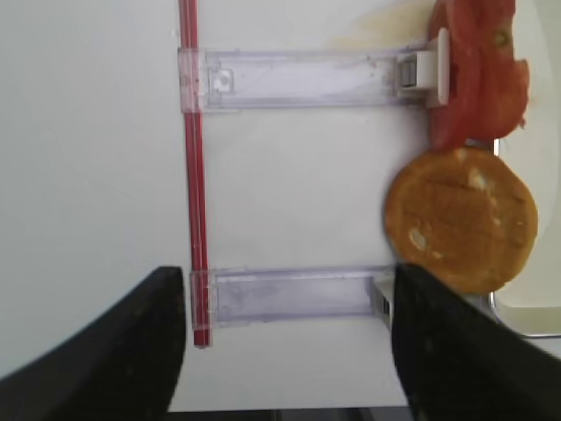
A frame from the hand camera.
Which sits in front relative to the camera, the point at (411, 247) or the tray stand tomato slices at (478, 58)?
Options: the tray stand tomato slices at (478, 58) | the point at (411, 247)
the tray stand tomato slices at (478, 58)
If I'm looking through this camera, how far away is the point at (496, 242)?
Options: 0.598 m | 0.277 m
0.277 m
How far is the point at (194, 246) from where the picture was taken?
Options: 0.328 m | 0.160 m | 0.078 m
0.328 m
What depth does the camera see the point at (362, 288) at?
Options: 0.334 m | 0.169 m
0.334 m
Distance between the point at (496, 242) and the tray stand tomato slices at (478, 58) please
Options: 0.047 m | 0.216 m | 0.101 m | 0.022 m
0.101 m
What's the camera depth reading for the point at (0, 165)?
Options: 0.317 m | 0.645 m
0.317 m
